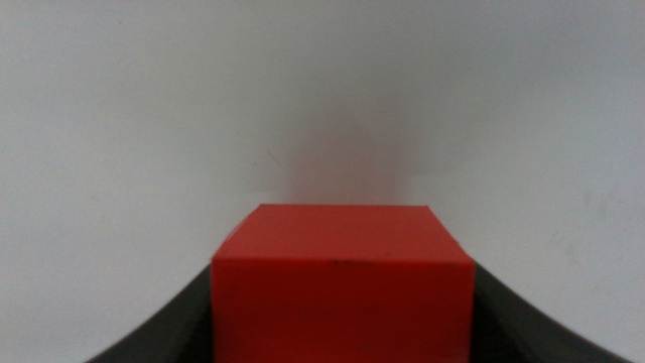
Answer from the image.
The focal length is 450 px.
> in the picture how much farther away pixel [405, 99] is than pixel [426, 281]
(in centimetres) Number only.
5.4
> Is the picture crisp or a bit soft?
A bit soft
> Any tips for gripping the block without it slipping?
Grip it squarely on opposite flat sides
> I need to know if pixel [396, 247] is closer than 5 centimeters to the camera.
Nope.
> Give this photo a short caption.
Red block against a pale grey surface
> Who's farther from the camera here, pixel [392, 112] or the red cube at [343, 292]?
pixel [392, 112]
